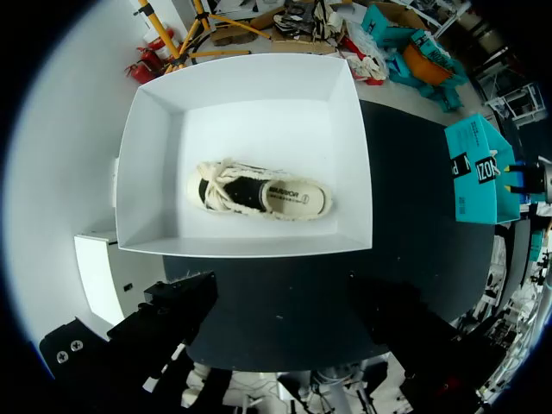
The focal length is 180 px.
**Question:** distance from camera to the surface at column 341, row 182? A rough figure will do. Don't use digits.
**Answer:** thirty-one centimetres

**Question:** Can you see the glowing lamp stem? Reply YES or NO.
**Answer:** NO

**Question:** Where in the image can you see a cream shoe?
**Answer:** column 260, row 194

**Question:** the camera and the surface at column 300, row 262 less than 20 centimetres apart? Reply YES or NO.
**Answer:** NO

